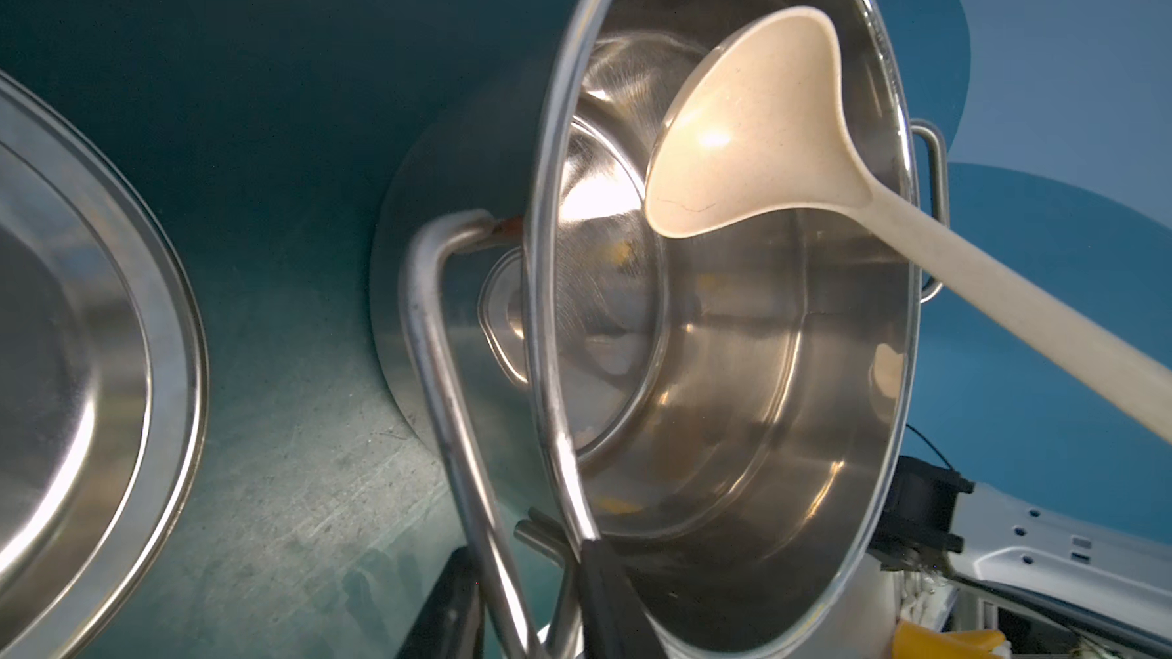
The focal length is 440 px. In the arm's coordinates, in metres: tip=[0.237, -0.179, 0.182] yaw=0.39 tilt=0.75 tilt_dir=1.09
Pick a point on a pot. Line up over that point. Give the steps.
Pot: pixel (701, 367)
Spot straight below the gripper: (351, 379)
Error right in the picture ≈ 0.207 m
Error up in the picture ≈ -0.008 m, after correcting for the viewing angle (in raw pixels, the point is above the landing spot)
Picture right, in the arm's axes = (cos(yaw), sin(yaw)) = (cos(0.39), sin(0.39)) = (0.925, 0.380)
Picture up, in the arm's axes = (-sin(yaw), cos(yaw)) = (-0.380, 0.925)
Move = error right × picture right + error up × picture up = 0.207 × (0.925, 0.380) + (-0.008) × (-0.380, 0.925) = (0.195, 0.071) m
Goal = tip + move = (0.237, -0.179) + (0.195, 0.071) = (0.432, -0.108) m
Length of the move = √(0.195² + 0.071²) = 0.208 m
Lined up already (within 0.02 m)? 0.208 ≥ 0.02, so no
